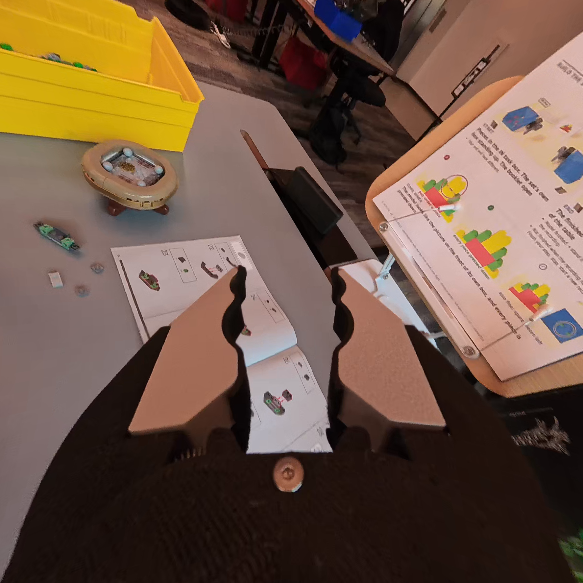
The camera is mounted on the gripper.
extra camera distance point column 212, row 82 compared to point column 257, row 380 (cm) = 175.2
true distance point column 473, row 240 to point column 257, row 380 (cm) = 31.6
point column 574, row 9 range from camera (cm) = 434.9
